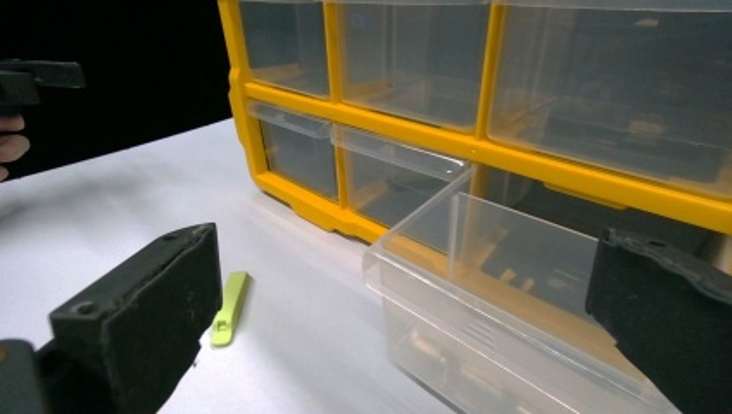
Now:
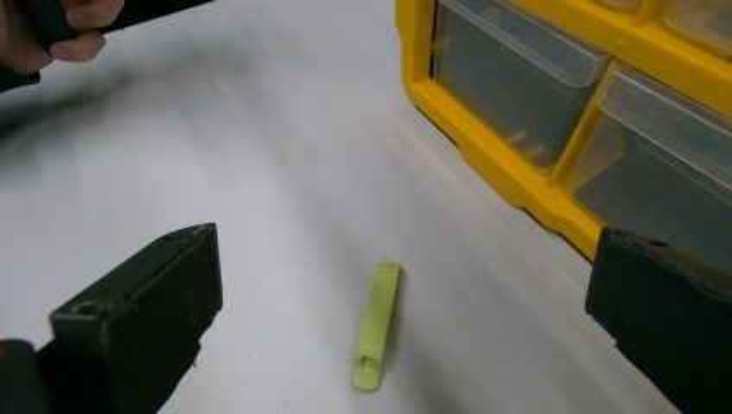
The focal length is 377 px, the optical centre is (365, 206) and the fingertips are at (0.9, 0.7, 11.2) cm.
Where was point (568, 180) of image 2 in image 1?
[349, 201]
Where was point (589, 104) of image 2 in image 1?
[334, 146]
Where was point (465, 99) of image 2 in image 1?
[290, 176]
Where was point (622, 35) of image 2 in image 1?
[329, 109]
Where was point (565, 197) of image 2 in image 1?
[352, 213]
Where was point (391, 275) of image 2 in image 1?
[239, 277]
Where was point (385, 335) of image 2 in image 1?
[234, 307]
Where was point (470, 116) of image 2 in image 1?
[295, 186]
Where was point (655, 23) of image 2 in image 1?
[340, 102]
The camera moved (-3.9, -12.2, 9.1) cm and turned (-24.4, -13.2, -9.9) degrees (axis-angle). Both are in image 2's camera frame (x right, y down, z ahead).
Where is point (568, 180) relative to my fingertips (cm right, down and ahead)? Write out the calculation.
In image 1: (349, 201)
Lens distortion: small
Corrected for the turn = (349, 201) rotated by (24.4, 13.2, 9.9) degrees = (457, 32)
Shift in y = 32 − 180 = -148 px
Pixels from centre = 32 − 206 = -174 px
Depth = (focal length × move down − pixels from centre × move ahead) / shift = (377 × (-12.2) − (-174) × 9.1) / (-148) = (-4599.4 − (-1583.4)) / (-148) = -3016 / (-148) = 20.4 cm
Right of the camera = (x − centre x) × depth / focal length = (568 − 365) × 20.4 / 377 = 11.0 cm
Down from the camera = (y − centre y) × depth / focal length = (180 − 206) × 20.4 / 377 = -1.4 cm
Offset = (right, down, depth) − fingertips = (11.0, -1.4, 20.4) − (0.9, 0.7, 11.2) = (10.1, -2.1, 9.2) cm
Between the fingers? no
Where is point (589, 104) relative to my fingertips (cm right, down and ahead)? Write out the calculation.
In image 1: (334, 146)
Lens distortion: small
Corrected for the turn = (334, 146) rotated by (24.4, 13.2, 9.9) degrees = (454, -42)
Shift in y = -42 − 104 = -146 px
Pixels from centre = -42 − 206 = -248 px
Depth = (focal length × move down − pixels from centre × move ahead) / shift = (377 × (-12.2) − (-248) × 9.1) / (-146) = (-4599.4 − (-2256.8)) / (-146) = -2342.6 / (-146) = 16.0 cm
Right of the camera = (x − centre x) × depth / focal length = (589 − 365) × 16.0 / 377 = 9.5 cm
Down from the camera = (y − centre y) × depth / focal length = (104 − 206) × 16.0 / 377 = -4.3 cm
Offset = (right, down, depth) − fingertips = (9.5, -4.3, 16.0) − (0.9, 0.7, 11.2) = (8.6, -5.0, 4.8) cm
Between the fingers? no
